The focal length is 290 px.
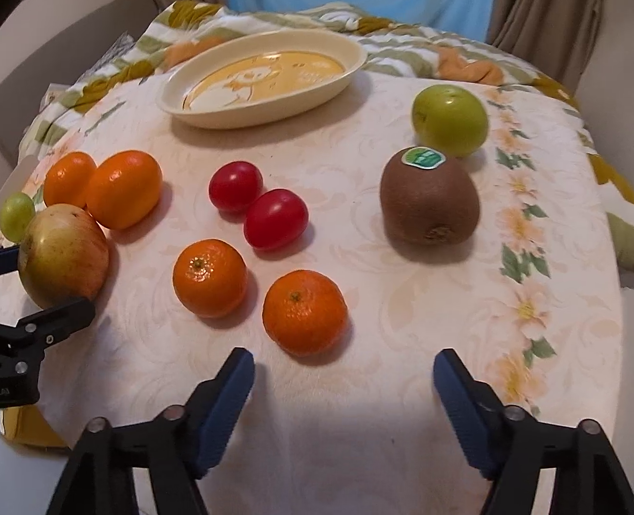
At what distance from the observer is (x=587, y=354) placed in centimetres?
10.6

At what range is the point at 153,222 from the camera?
179 millimetres

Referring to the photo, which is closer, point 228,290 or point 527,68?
point 228,290

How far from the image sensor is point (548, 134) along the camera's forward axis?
0.20 metres

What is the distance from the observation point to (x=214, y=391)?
0.08 meters

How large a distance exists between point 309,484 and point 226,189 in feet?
0.51

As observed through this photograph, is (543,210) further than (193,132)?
No

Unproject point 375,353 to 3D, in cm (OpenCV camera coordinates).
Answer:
(2.7, 4.4, 12.7)

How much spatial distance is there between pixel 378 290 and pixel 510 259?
84mm

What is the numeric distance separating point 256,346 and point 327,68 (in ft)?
0.89

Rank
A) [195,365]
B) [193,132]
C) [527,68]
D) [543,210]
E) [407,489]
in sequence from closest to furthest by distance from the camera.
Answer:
[407,489] < [195,365] < [543,210] < [193,132] < [527,68]

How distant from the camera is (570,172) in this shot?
0.17 metres

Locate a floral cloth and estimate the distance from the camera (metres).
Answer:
[527, 257], 0.144 metres

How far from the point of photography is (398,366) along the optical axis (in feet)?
0.40

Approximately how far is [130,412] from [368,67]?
635mm

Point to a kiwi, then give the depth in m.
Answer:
[430, 203], 0.124 m

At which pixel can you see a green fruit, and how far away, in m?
(450, 119), 0.156 m

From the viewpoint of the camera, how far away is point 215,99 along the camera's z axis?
0.25 m

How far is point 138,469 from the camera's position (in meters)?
0.10

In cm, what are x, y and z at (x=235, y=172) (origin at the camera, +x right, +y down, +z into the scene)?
(-4.7, -4.9, 15.9)
